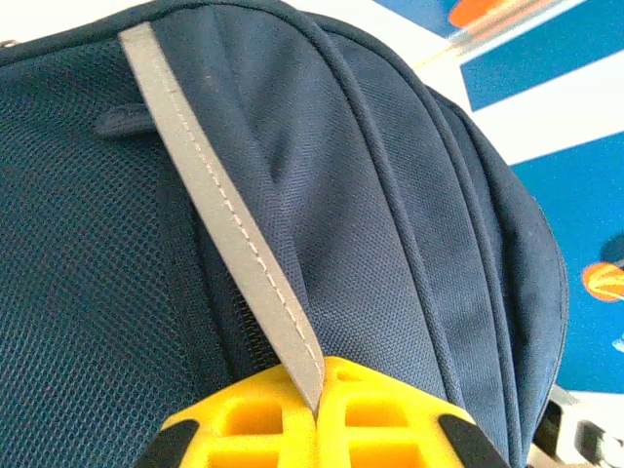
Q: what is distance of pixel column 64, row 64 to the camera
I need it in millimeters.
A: The camera is 91 millimeters from pixel column 64, row 64.
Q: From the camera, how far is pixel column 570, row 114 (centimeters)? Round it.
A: Close to 62 centimeters.
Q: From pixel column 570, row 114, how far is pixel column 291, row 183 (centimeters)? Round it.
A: It comes to 70 centimeters.
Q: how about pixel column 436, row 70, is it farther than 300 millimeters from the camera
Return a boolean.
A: True
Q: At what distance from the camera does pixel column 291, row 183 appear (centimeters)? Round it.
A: 10 centimeters, roughly.
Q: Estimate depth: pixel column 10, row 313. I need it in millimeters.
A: It's 85 millimeters away.
